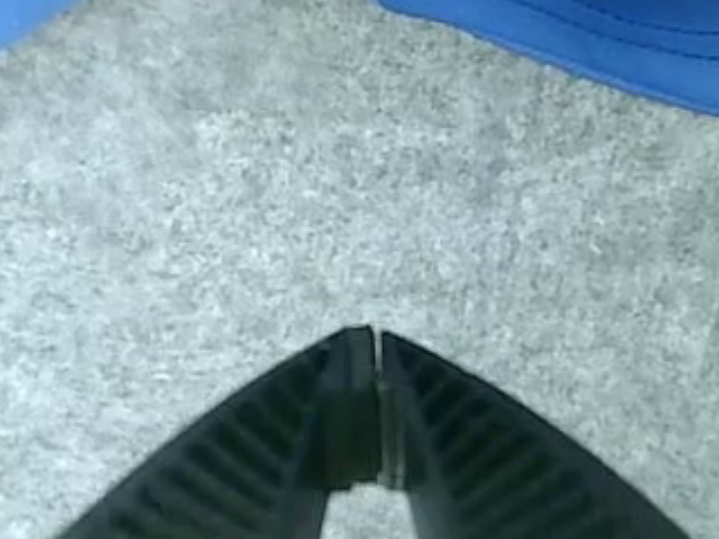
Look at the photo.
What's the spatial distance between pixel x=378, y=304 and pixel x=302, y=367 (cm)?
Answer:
They're about 9.9 cm apart.
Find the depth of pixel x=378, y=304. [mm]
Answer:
Roughly 225 mm.
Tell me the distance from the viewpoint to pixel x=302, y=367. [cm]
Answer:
Maybe 12.6 cm.
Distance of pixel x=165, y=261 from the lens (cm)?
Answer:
22.8 cm.
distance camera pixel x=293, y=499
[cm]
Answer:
Close to 10.3 cm.
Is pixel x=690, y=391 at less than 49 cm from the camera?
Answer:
yes
